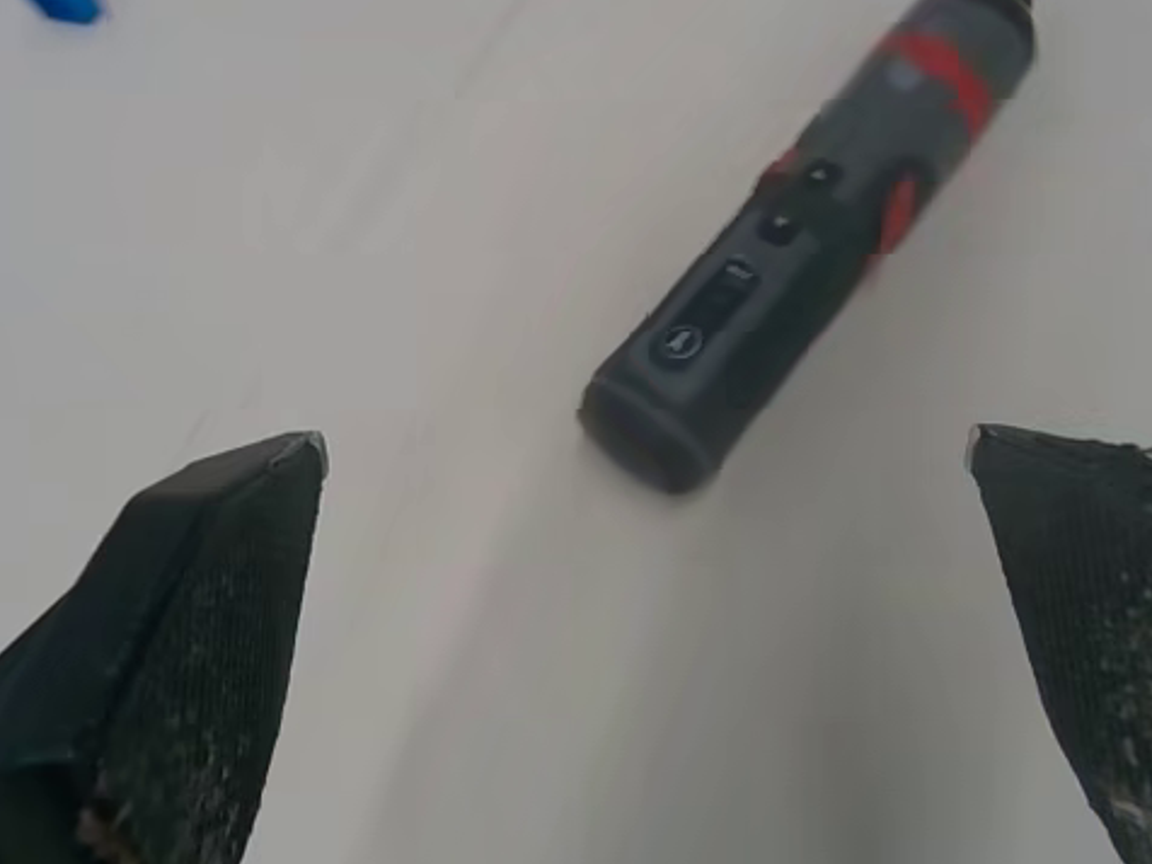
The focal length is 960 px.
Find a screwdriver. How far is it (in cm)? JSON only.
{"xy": [686, 383], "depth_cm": 20.3}
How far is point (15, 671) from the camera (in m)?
0.06
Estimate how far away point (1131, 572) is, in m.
0.07
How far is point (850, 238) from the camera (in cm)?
21.4
